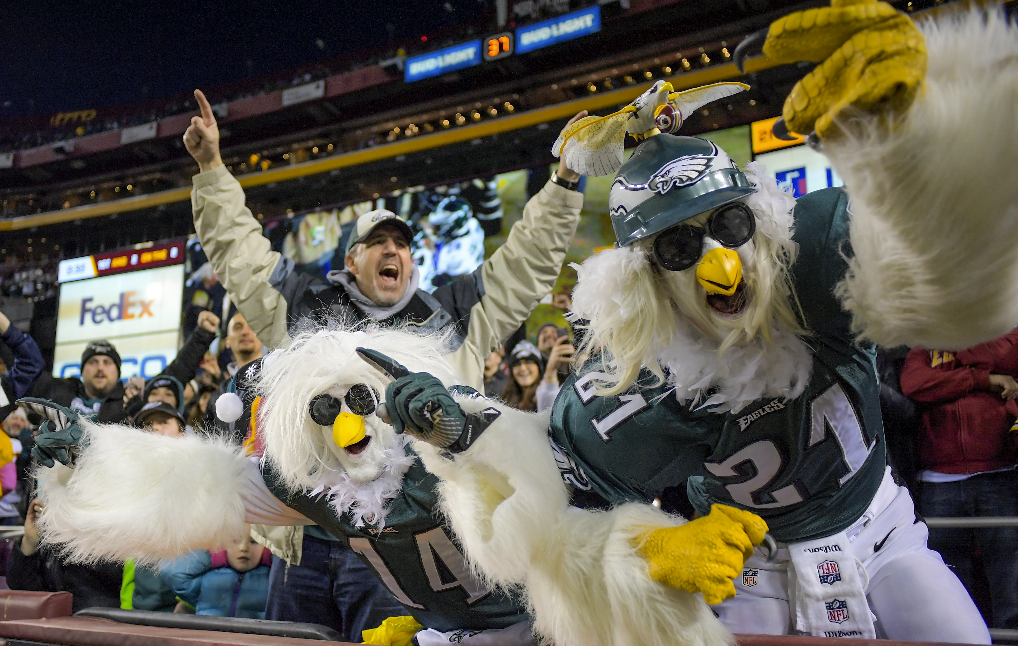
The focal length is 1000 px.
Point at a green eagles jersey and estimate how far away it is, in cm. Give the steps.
Location: (758, 439)
Edge pixels: (578, 487), (874, 356)
Span in the image = √((874 - 578)² + (487 - 356)²) = 324 px
Real span ≈ 59.9 cm
Distance = focal length × real span / span in the image = 1000 × 59.9 / 324 = 184.9 cm
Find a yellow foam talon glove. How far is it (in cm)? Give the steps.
Location: (702, 552)
Edge pixels: (648, 567), (766, 532)
Span in the image = √((766 - 648)² + (567 - 532)²) = 123 px
Real span ≈ 19.1 cm
Distance = focal length × real span / span in the image = 1000 × 19.1 / 123 = 155.3 cm
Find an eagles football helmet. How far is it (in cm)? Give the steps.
Location: (671, 185)
Edge pixels: (611, 211), (732, 161)
Span in the image = √((732 - 611)² + (211 - 161)²) = 131 px
Real span ≈ 23.1 cm
Distance = focal length × real span / span in the image = 1000 × 23.1 / 131 = 176.3 cm
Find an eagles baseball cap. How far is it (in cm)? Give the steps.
Location: (375, 222)
Edge pixels: (350, 232), (405, 222)
Span in the image = √((405 - 350)² + (232 - 222)²) = 56 px
Real span ≈ 15.7 cm
Distance = focal length × real span / span in the image = 1000 × 15.7 / 56 = 280.4 cm
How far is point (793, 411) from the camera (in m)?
1.785
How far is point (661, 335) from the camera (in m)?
1.812
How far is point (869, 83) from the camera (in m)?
1.340
